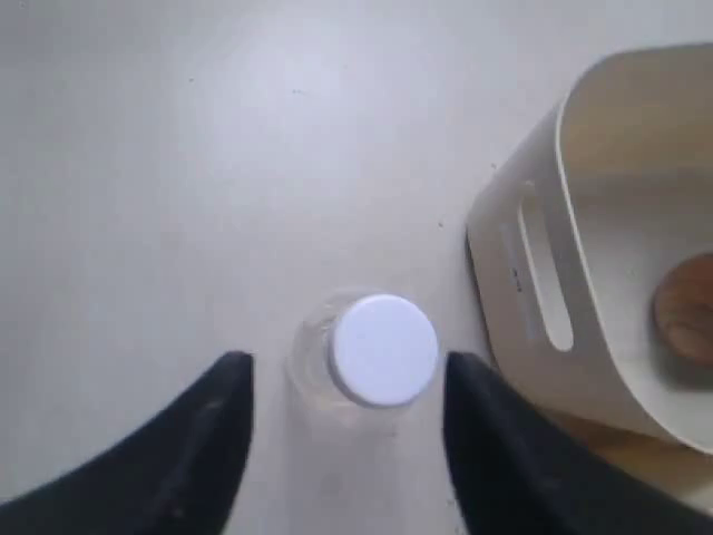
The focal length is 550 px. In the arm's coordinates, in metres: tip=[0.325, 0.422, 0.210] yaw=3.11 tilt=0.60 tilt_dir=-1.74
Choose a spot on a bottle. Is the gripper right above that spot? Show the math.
Bottle: pixel (362, 359)
Going straight down, the gripper lands at: (330, 385)
Error right in the picture ≈ 0.010 m
Error up in the picture ≈ 0.008 m
Picture right, in the arm's axes = (cos(yaw), sin(yaw)) = (cos(3.11), sin(3.11)) = (-1.000, 0.032)
Picture up, in the arm's axes = (-sin(yaw), cos(yaw)) = (-0.032, -1.000)
Move = error right · picture right + error up · picture up = 0.010 · (-1.000, 0.032) + 0.008 · (-0.032, -1.000) = (-0.010, -0.008) m
Target = tip + move = (0.325, 0.422) + (-0.010, -0.008) = (0.315, 0.414) m
Distance to move = √((-0.010)² + (-0.008)²) = 0.013 m
Lined up (within 0.02 m)? 0.013 < 0.02, so yes
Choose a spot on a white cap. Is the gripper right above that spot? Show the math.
White cap: pixel (384, 344)
Going straight down, the gripper lands at: (330, 385)
Error right in the picture ≈ 0.018 m
Error up in the picture ≈ 0.013 m
Picture right, in the arm's axes = (cos(yaw), sin(yaw)) = (cos(3.11), sin(3.11)) = (-1.000, 0.032)
Picture up, in the arm's axes = (-sin(yaw), cos(yaw)) = (-0.032, -1.000)
Move = error right · picture right + error up · picture up = 0.018 · (-1.000, 0.032) + 0.013 · (-0.032, -1.000) = (-0.018, -0.012) m
Target = tip + move = (0.325, 0.422) + (-0.018, -0.012) = (0.307, 0.410) m
Distance to move = √((-0.018)² + (-0.012)²) = 0.022 m
Lined up (within 0.02 m)? 0.022 ≥ 0.02, so no
